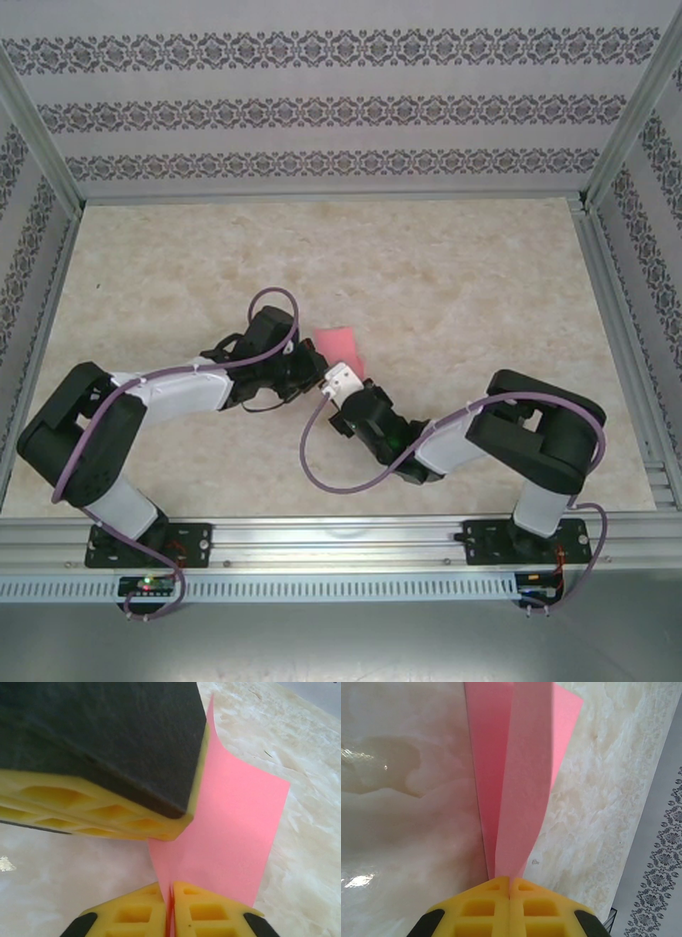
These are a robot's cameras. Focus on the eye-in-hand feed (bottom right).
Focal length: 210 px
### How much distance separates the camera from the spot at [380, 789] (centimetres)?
roughly 9.5 cm

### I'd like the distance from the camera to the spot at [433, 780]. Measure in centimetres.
roughly 11.2 cm

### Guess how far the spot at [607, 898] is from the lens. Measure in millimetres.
roughly 494 mm

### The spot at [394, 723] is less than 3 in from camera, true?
no

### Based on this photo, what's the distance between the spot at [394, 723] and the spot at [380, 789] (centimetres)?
roughly 3.0 cm

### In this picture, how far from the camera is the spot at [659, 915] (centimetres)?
roughly 55.6 cm

